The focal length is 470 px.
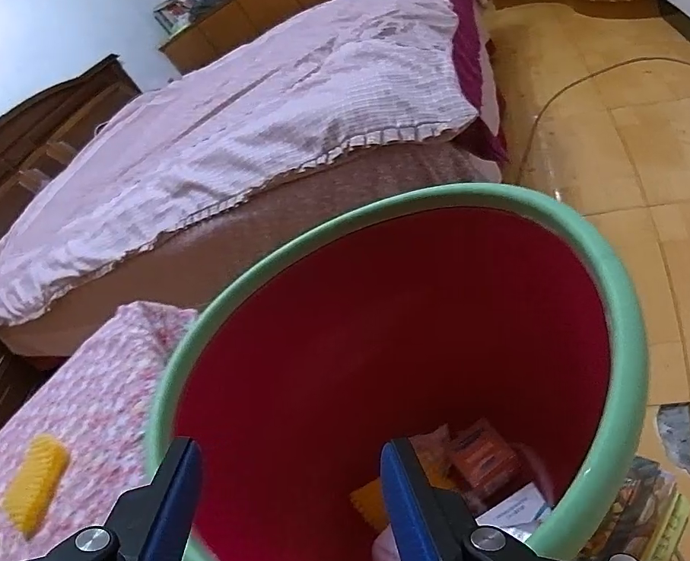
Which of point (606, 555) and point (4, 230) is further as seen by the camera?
point (4, 230)

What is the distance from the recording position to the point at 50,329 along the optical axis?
1.340m

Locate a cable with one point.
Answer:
(635, 60)

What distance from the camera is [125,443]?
27.5cm

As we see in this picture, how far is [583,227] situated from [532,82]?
1.676 m

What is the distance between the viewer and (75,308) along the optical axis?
118.2 centimetres

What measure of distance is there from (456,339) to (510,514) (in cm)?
15.1

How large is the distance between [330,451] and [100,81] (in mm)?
3072

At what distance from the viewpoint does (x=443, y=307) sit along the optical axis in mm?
313

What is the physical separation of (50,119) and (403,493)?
291.6cm

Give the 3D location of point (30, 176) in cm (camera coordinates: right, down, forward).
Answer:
(-162.8, -59.8, 204.3)

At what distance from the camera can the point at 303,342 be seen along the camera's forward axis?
31.6 cm

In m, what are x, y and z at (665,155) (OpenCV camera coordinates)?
(0.848, -0.347, 1.000)

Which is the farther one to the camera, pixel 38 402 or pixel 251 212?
pixel 251 212

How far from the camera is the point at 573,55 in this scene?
5.185 ft

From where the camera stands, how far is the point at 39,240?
151.0 centimetres

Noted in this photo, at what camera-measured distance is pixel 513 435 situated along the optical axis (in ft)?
1.185

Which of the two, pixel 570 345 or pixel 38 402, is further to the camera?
pixel 38 402
